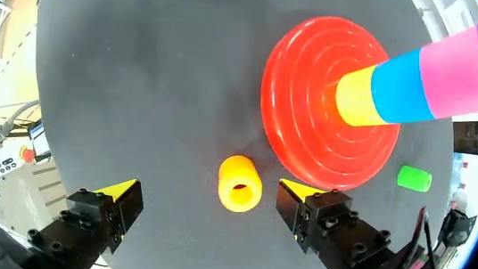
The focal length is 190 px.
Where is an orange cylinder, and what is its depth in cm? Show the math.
Location: (239, 183)
Edges: (218, 183), (261, 183)
Apparent size = 261 − 218 = 43 px
Physical size ≈ 2.7 cm
Distance = focal length × physical size ÷ apparent size = 190 × 2.7 ÷ 43 = 11.9 cm
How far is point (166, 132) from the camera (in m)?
0.166
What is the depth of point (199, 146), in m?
0.164
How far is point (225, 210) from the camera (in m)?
0.161
